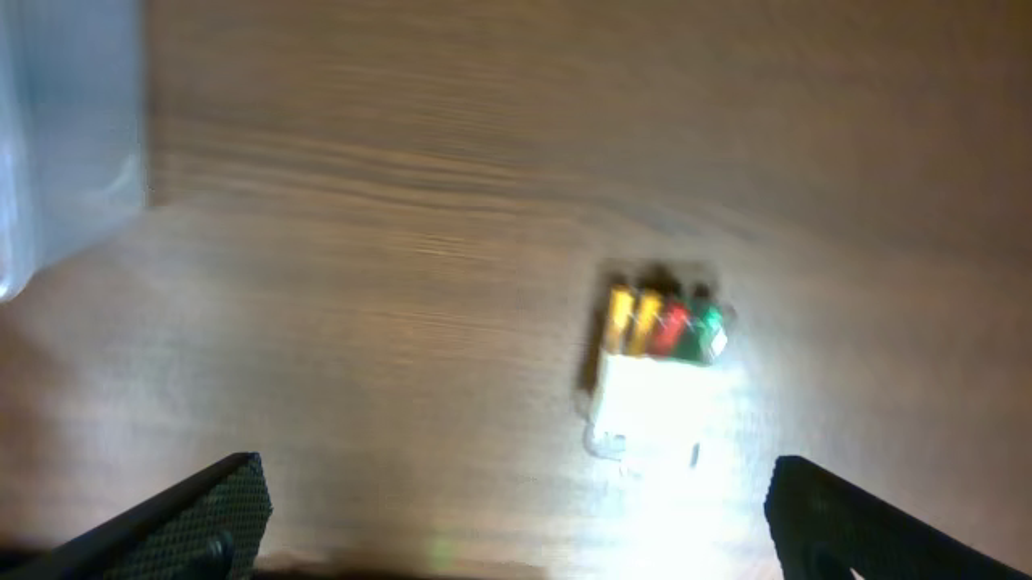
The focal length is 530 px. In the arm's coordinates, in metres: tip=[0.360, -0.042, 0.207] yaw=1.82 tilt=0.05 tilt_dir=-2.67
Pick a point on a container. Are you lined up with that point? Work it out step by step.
Container: pixel (73, 168)
Where the gripper would land: (518, 208)
Error right in the picture ~ -0.255 m
Error up in the picture ~ 0.021 m
Picture right, in the arm's axes = (cos(yaw), sin(yaw)) = (cos(1.82), sin(1.82)) = (-0.247, 0.969)
Picture up, in the arm's axes = (-sin(yaw), cos(yaw)) = (-0.969, -0.247)
Move = error right * picture right + error up * picture up = -0.255 * (-0.247, 0.969) + 0.021 * (-0.969, -0.247) = (0.043, -0.252) m
Goal = tip + move = (0.360, -0.042) + (0.043, -0.252) = (0.403, -0.294) m
Distance to move = sqrt(0.043**2 + (-0.252)**2) = 0.256 m
Lined up (within 0.02 m)? 0.256 >= 0.02, so no
